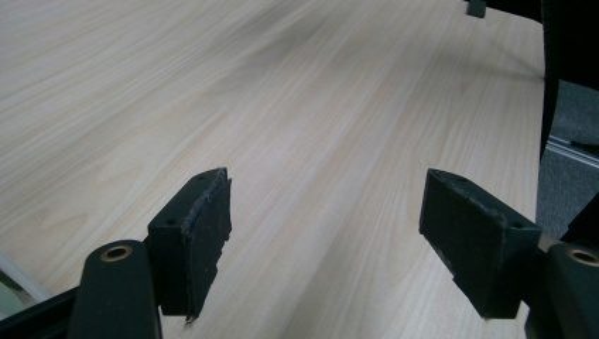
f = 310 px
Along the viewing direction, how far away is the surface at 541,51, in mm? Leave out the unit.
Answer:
325
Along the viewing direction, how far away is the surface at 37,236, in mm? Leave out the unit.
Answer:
167
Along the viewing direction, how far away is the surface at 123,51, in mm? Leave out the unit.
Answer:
276
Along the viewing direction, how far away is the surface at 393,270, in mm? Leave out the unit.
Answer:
168
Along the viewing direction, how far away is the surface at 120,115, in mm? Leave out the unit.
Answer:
227
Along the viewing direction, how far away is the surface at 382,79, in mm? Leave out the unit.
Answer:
274
